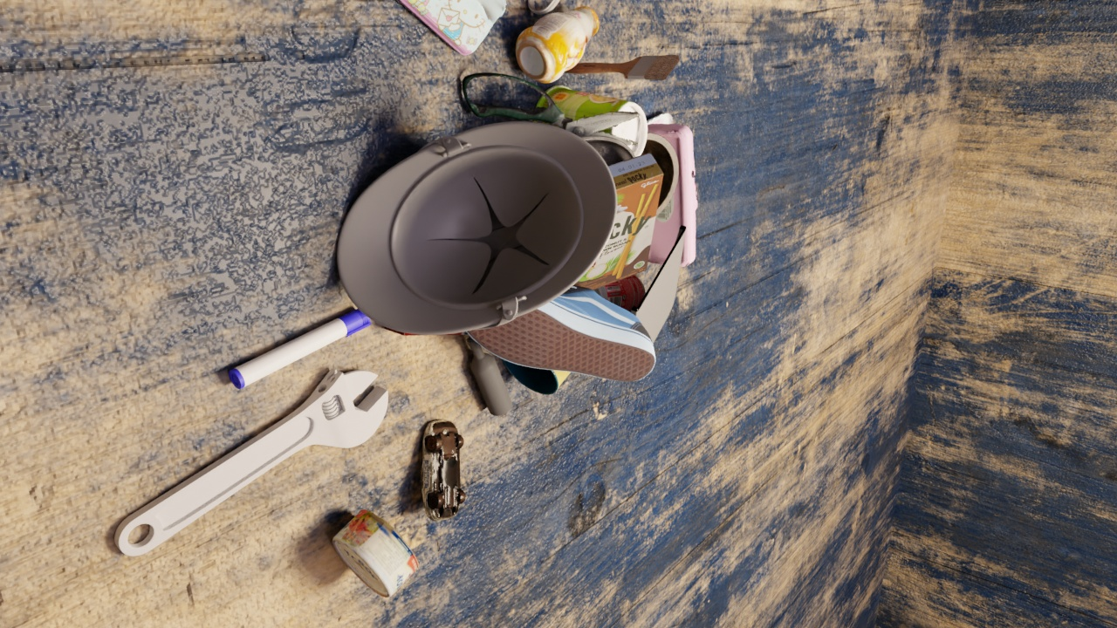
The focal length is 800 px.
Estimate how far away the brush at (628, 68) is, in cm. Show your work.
Edge pixels: (567, 70), (675, 67)
Real size parallel to the image plane ≈ 12.2 cm
Size in the image = sqrt((675 - 567)^2 + (70 - 67)^2) = 108 px
Depth = focal length * real size / size in the image = 800 * 12.2 / 108 = 90.4 cm
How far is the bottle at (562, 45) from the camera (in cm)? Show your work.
Edge pixels: (521, 70), (595, 12)
Real size parallel to the image plane ≈ 10.5 cm
Size in the image = sqrt((595 - 521)^2 + (70 - 12)^2) = 94 px
Depth = focal length * real size / size in the image = 800 * 10.5 / 94 = 89.4 cm
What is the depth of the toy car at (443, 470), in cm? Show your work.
Edge pixels: (439, 420), (444, 519)
Real size parallel to the image plane ≈ 11.3 cm
Size in the image = sqrt((444 - 439)^2 + (519 - 420)^2) = 99 px
Depth = focal length * real size / size in the image = 800 * 11.3 / 99 = 91.3 cm
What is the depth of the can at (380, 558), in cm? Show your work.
Edge pixels: (346, 524), (405, 581)
Real size parallel to the image plane ≈ 8.5 cm
Size in the image = sqrt((405 - 346)^2 + (581 - 524)^2) = 82 px
Depth = focal length * real size / size in the image = 800 * 8.5 / 82 = 82.9 cm
